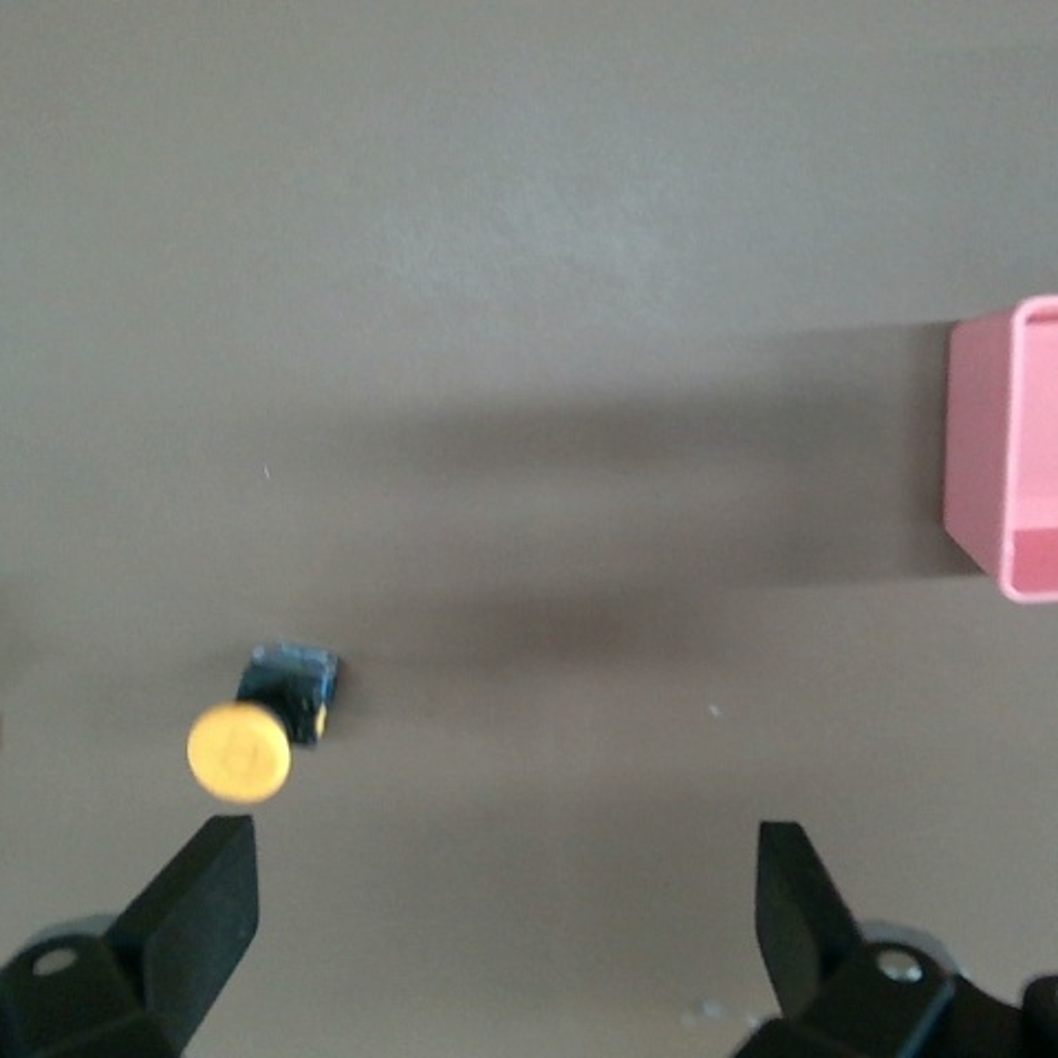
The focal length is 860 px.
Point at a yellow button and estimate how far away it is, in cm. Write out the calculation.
Location: (241, 750)
Endpoints: (188, 753), (289, 753)
Size in pixels = 289 − 188 = 101 px
True size ≈ 3.8 cm
Depth = focal length × true size / size in pixels = 860 × 3.8 / 101 = 32.4 cm
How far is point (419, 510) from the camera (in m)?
0.378
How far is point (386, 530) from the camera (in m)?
0.381
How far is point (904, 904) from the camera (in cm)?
42.3
